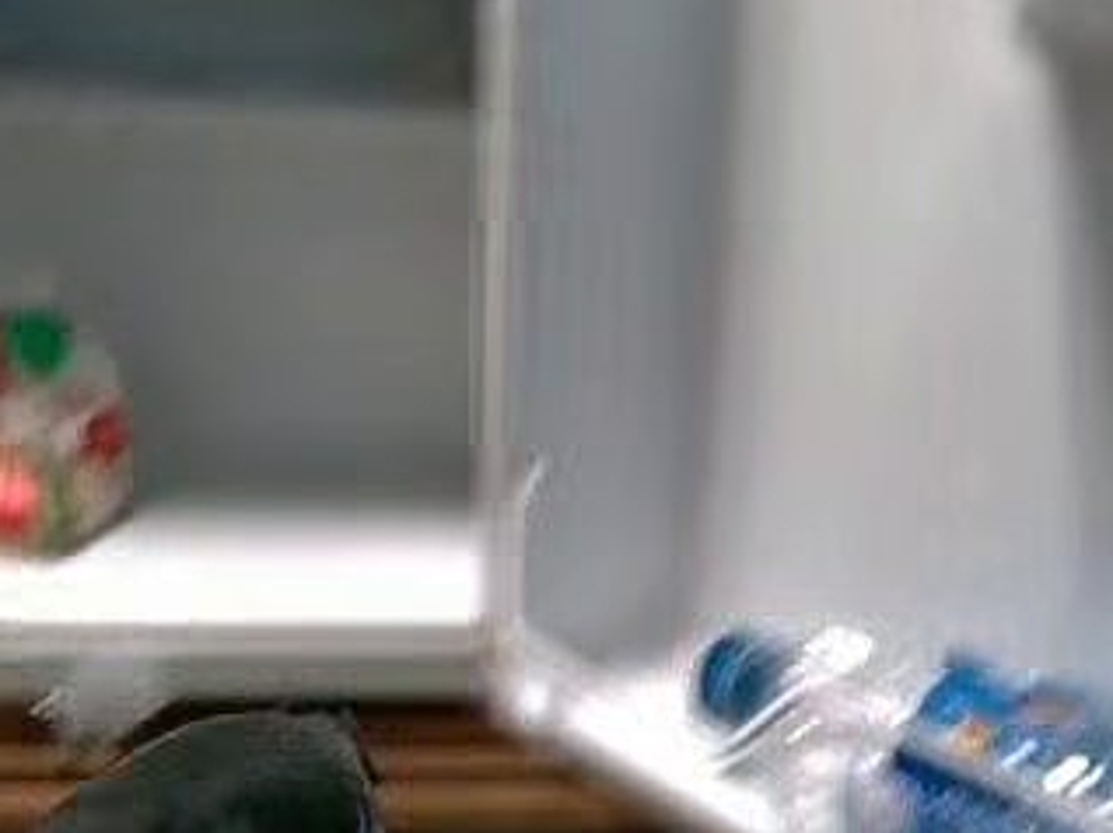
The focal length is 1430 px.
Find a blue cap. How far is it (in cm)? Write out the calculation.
Location: (743, 666)
Opposite edges: (717, 720), (760, 635)
Apparent size = √((760 − 717)² + (720 − 635)²) = 95 px
Real size ≈ 2.5 cm
Distance from the camera = focal length × real size ÷ apparent size = 1430 × 2.5 ÷ 95 = 37.6 cm
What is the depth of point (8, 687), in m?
0.529
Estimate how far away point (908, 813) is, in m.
0.324
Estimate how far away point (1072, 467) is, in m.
0.336
